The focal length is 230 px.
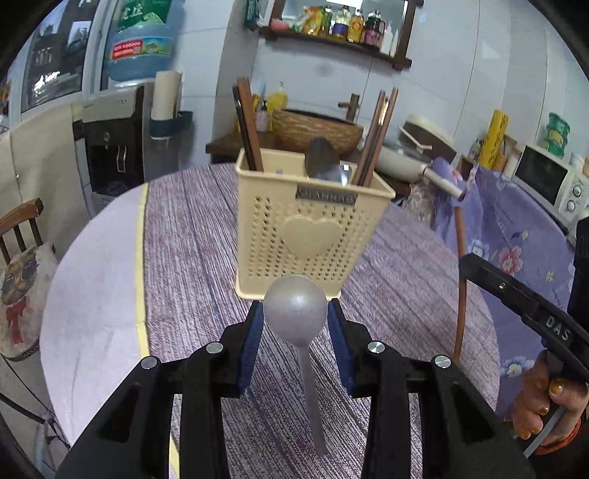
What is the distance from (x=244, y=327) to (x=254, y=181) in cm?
11.0

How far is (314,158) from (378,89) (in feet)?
3.508

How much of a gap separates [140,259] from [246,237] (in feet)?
0.600

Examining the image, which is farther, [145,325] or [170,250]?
[170,250]

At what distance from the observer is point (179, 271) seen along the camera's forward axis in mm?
264

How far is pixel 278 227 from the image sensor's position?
0.196 m

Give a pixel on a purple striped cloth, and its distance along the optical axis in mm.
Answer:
(191, 235), 320 mm

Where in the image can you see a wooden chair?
[34,208]

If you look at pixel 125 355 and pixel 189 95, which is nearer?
pixel 125 355

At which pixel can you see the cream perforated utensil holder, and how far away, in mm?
(311, 235), 205 mm

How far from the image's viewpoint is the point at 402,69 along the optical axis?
2.609ft

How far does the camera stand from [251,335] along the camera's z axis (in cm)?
9.5

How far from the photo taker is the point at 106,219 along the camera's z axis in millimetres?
300

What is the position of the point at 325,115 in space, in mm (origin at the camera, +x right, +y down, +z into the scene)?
(145, -640, 956)

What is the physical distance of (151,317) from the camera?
0.658 feet

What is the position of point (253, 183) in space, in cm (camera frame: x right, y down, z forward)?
(-3.2, -4.9, 16.5)

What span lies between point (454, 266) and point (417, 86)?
3.395ft

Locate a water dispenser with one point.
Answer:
(124, 122)

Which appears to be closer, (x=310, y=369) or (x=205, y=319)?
(x=310, y=369)

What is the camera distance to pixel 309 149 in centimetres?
20.9

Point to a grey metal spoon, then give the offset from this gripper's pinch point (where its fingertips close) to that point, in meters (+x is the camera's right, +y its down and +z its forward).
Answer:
[296,313], offset (0.001, 0.000, -0.016)

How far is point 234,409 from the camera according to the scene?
156 mm
